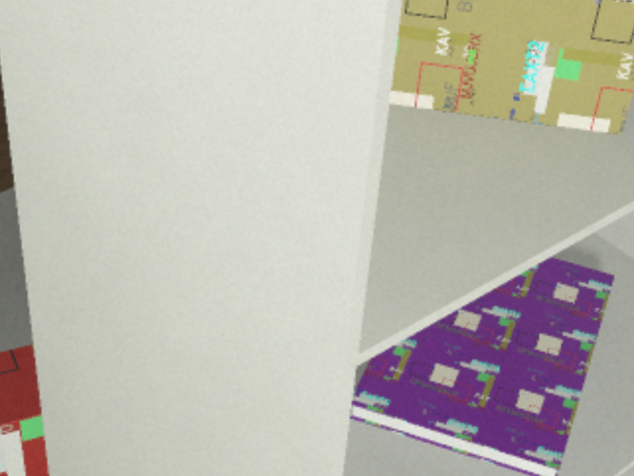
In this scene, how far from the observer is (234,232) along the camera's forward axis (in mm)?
426

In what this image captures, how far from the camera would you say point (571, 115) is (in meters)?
0.519

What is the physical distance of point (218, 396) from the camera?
19.16 inches

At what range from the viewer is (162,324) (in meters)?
0.502
